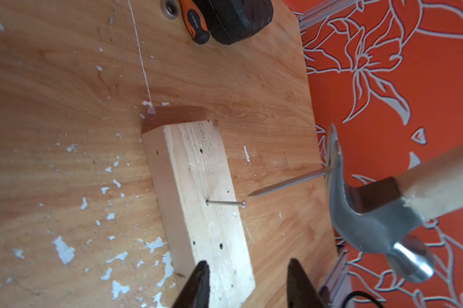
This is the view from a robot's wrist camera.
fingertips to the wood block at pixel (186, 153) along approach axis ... 13.5 centimetres
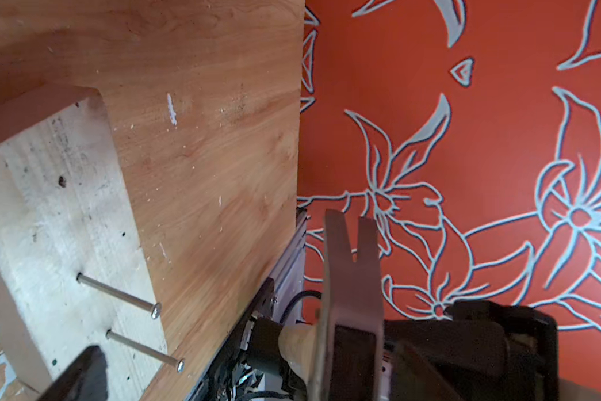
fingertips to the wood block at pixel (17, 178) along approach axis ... 8.0 centimetres
